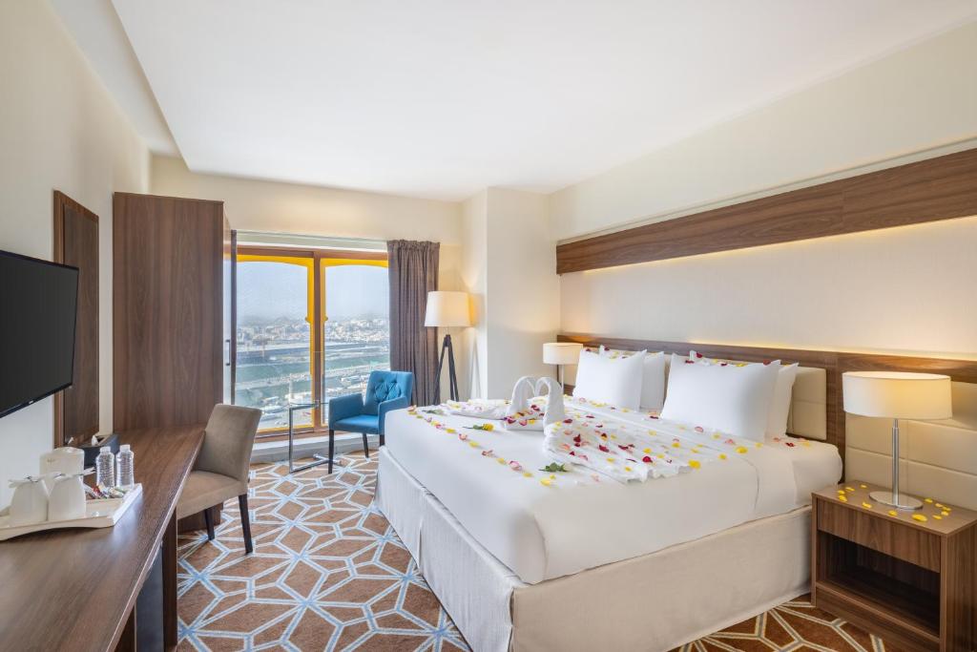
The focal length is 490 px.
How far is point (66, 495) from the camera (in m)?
1.613
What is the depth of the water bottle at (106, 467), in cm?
188.7
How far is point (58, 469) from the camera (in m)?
1.766
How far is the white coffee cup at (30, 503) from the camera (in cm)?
158.4
